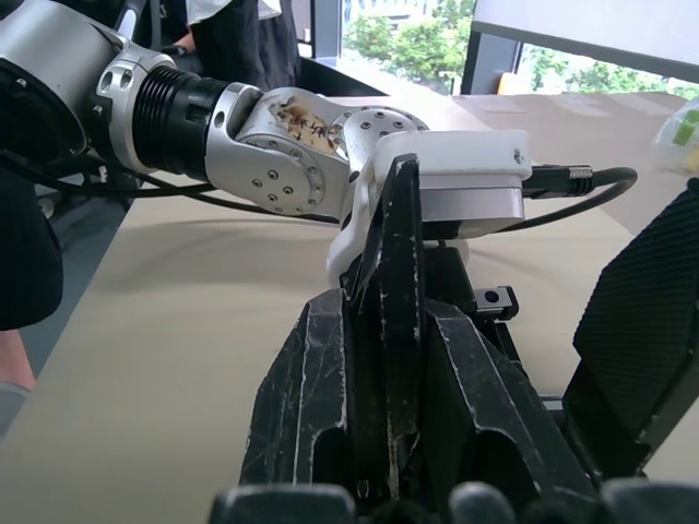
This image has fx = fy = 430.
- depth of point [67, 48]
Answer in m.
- about 0.21 m
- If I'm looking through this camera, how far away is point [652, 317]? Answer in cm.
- about 8 cm
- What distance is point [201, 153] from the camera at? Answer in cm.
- about 23 cm
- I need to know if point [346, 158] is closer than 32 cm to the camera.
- yes
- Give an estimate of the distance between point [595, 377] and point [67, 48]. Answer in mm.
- about 263 mm
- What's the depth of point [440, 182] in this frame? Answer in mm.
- about 119 mm
